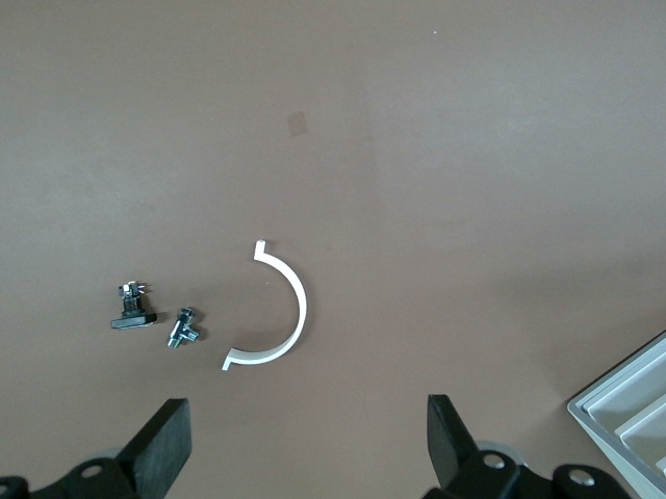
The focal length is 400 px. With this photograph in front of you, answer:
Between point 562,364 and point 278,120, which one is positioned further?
point 562,364

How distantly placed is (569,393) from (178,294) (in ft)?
1.945

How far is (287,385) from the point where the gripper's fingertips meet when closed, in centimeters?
45.7

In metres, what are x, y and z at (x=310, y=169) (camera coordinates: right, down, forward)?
(-0.035, -0.115, 0.551)

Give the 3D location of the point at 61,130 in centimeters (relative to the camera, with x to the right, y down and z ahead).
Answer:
(-37.7, -17.0, 54.8)

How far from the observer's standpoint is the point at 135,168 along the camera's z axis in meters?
0.555

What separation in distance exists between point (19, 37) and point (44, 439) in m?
0.580

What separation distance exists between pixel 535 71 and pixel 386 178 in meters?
0.239

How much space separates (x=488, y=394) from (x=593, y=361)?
160 millimetres

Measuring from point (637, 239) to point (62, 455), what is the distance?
0.910 m

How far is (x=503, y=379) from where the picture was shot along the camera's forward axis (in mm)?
591

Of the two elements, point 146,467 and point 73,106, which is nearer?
point 146,467

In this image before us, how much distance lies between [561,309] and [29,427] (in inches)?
32.15

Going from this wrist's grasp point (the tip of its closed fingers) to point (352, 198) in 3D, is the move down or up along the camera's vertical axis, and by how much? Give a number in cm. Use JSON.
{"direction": "up", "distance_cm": 13.9}

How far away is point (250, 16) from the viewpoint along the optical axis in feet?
1.717

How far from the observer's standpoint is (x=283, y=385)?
59.8 cm

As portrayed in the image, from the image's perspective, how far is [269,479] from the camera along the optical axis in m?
0.622

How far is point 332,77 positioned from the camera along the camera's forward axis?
1.748 feet

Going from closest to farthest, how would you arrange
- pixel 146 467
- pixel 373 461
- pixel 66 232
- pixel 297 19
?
pixel 146 467 → pixel 297 19 → pixel 66 232 → pixel 373 461

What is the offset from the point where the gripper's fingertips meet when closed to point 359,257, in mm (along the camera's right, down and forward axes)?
(43, -58, 403)

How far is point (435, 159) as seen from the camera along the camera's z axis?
546 mm

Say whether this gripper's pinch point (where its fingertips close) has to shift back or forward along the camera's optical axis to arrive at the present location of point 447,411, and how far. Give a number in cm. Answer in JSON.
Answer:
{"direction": "back", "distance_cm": 3.1}

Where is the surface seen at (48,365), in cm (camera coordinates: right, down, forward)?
(-43.2, 16.7, 60.0)

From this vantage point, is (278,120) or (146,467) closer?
(146,467)

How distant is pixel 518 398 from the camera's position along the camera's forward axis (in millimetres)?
595

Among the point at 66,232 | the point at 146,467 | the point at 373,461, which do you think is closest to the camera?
the point at 146,467

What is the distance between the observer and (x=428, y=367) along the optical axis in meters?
0.590
